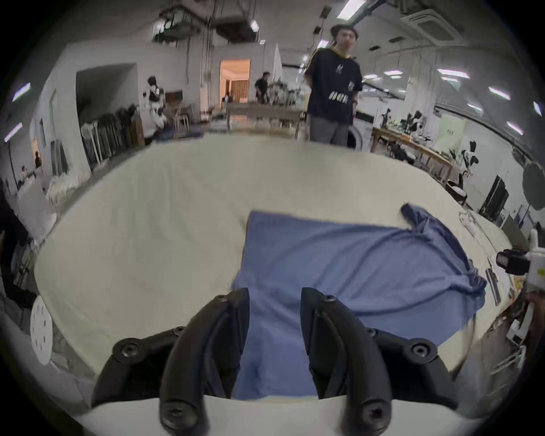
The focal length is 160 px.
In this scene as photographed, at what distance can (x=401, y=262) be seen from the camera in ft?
0.915

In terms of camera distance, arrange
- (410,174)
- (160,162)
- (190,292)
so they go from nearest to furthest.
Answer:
(190,292), (160,162), (410,174)

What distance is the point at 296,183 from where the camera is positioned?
0.472m

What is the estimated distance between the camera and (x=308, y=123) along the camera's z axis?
118.7cm

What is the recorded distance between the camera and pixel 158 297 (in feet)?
0.625

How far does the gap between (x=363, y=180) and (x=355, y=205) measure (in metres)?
0.208

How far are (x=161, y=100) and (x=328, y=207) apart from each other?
4026 millimetres

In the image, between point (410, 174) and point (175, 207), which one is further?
point (410, 174)

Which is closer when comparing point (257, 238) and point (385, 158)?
point (257, 238)

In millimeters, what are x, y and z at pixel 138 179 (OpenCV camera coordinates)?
(-469, -137, 425)

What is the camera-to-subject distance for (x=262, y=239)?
0.984 ft

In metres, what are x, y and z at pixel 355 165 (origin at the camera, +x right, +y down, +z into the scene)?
(0.396, -0.257, 0.683)

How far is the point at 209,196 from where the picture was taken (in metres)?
0.381

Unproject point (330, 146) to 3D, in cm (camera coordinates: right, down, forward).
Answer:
(35.1, -43.8, 88.2)

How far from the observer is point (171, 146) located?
68.3 centimetres

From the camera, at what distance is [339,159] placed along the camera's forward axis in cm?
71.1

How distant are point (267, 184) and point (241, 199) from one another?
102mm

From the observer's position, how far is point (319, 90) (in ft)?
3.098

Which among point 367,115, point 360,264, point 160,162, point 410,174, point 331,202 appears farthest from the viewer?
point 367,115

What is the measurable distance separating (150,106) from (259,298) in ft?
12.889

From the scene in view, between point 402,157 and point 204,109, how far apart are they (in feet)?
20.852

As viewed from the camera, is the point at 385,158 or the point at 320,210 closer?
the point at 320,210

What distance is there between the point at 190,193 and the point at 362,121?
1544 mm
